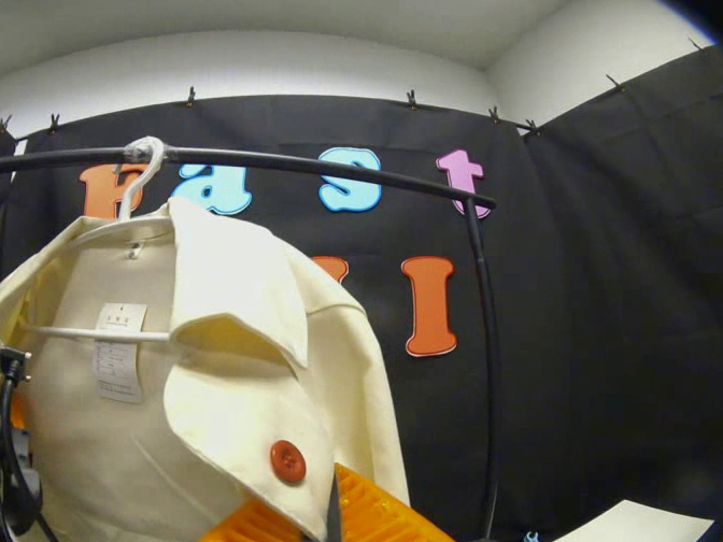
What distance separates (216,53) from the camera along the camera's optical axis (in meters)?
1.385

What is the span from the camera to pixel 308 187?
40.35 inches

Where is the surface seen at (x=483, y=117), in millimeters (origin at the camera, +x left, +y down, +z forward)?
(-542, -754, 1290)

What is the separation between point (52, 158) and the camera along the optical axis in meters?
0.214

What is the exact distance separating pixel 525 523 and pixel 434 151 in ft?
5.457

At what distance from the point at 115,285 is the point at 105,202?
86.8 cm

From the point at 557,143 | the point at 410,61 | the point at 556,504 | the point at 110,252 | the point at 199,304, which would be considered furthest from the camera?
the point at 410,61

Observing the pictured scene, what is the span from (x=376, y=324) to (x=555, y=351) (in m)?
0.710

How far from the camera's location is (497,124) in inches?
51.40

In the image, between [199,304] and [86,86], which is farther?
[86,86]

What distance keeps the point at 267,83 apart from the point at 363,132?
2.532ft

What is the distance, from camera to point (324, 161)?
359 millimetres

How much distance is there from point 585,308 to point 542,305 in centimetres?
17.9

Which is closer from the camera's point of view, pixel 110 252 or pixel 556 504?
pixel 110 252

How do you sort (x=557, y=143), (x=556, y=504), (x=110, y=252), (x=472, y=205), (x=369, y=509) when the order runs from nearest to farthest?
(x=369, y=509) < (x=110, y=252) < (x=472, y=205) < (x=556, y=504) < (x=557, y=143)

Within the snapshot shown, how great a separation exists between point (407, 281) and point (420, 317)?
133 millimetres

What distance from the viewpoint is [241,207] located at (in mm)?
956

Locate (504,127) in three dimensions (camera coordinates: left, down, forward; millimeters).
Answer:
(-641, -724, 1310)

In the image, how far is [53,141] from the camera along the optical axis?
0.799m

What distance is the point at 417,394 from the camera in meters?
0.944

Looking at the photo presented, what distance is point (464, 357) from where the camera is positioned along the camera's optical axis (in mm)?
1019

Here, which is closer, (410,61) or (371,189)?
(371,189)

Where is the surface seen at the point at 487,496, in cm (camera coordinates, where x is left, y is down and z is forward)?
(-21.4, 38.2, 40.1)
